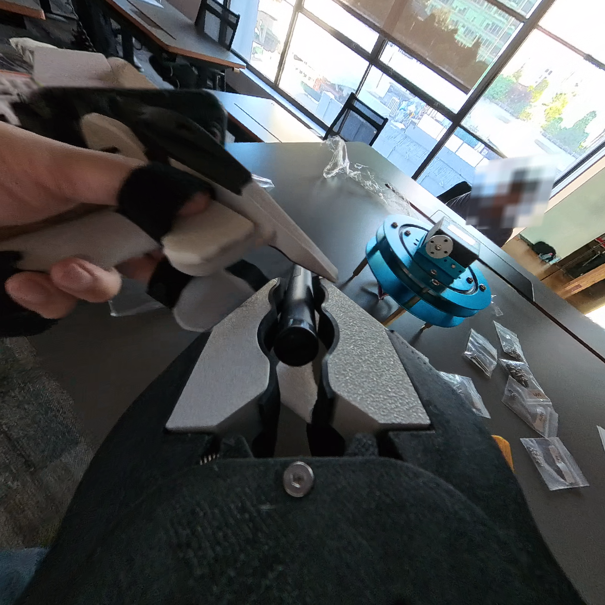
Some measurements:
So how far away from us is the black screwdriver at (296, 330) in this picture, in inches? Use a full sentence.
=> From where the picture was taken, the black screwdriver at (296, 330) is about 3.7 inches away.
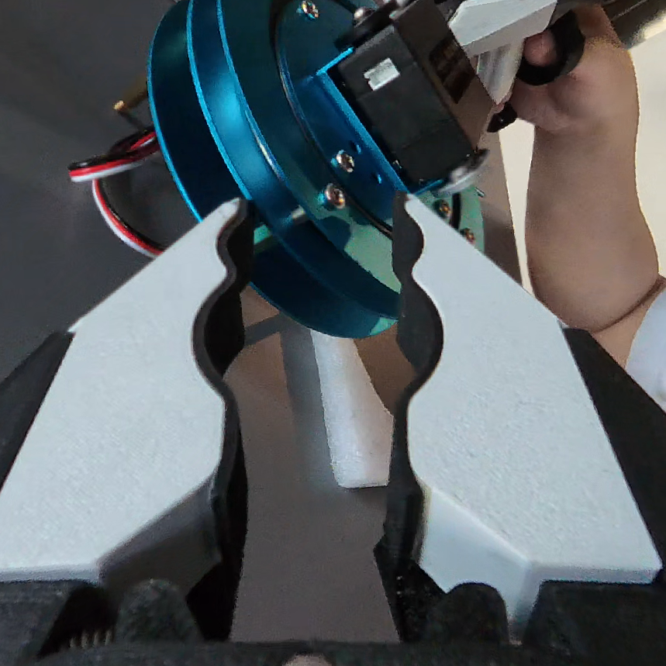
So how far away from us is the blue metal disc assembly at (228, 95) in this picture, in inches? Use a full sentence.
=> From where the picture was taken, the blue metal disc assembly at (228, 95) is about 5.3 inches away.
